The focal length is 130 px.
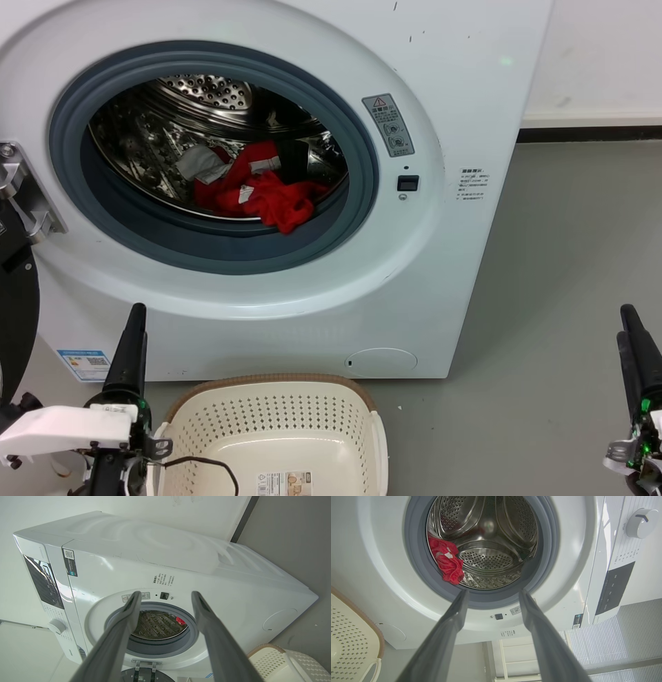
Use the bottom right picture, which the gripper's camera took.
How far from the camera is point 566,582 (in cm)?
32.9

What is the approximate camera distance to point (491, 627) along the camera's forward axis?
42.0cm

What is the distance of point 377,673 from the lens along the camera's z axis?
0.310 m

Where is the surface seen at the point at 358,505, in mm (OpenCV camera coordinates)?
(-265, -156, 228)

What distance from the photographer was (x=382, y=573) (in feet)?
1.027

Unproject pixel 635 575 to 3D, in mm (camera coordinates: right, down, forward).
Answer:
(379, -29, 329)

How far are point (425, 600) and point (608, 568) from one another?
1.621ft

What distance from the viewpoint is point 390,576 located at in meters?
0.327

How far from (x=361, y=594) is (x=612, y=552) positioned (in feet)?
2.146

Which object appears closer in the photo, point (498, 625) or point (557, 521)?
point (557, 521)

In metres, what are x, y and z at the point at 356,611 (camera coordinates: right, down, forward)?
(-0.358, 0.067, 0.313)

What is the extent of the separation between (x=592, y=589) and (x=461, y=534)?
588 millimetres

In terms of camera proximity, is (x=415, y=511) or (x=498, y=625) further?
(x=498, y=625)

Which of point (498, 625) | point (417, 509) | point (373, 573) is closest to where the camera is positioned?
point (417, 509)

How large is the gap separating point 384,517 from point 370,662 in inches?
14.91

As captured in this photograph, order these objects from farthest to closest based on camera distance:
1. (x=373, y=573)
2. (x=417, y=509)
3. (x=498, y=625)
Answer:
(x=498, y=625) > (x=373, y=573) > (x=417, y=509)

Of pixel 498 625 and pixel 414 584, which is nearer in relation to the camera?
pixel 414 584

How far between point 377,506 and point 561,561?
16.30 inches

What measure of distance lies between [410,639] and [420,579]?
0.262m

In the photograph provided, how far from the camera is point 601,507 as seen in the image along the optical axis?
9.09 inches

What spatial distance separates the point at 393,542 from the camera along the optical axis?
11.32 inches

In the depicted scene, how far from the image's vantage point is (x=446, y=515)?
59.7cm

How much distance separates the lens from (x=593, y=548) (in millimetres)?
271
